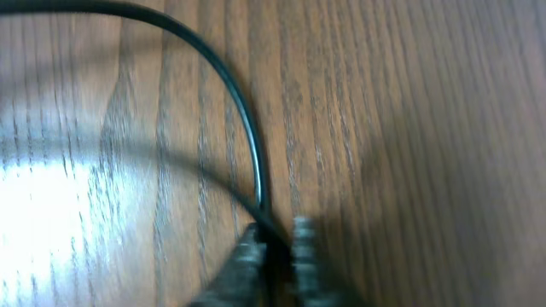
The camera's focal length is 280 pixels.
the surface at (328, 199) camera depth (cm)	10.5
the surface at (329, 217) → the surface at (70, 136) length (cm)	9.7
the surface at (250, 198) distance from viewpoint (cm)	10.1
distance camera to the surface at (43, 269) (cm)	8.8
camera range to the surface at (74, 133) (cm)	9.5
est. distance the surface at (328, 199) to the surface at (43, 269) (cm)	9.8
